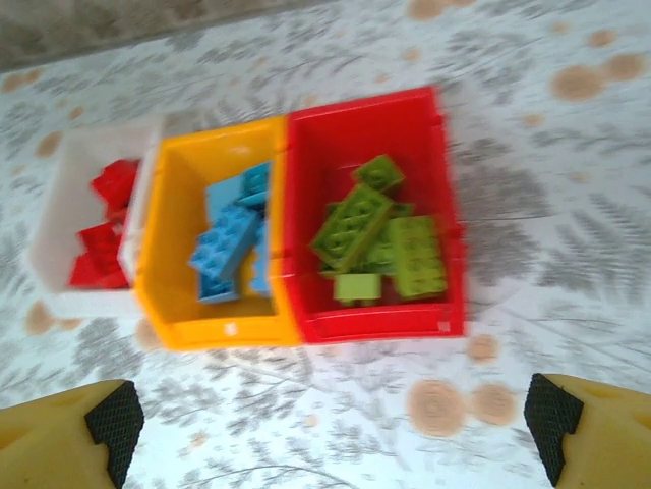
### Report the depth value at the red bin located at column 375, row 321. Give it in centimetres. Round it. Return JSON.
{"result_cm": 28}

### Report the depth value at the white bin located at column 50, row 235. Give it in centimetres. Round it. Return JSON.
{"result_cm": 36}

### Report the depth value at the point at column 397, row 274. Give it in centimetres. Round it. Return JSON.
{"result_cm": 30}

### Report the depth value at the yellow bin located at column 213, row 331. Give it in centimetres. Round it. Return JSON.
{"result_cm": 31}

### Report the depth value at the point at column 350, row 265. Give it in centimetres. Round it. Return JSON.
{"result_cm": 31}

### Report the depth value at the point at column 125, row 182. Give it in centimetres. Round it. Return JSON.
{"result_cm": 39}

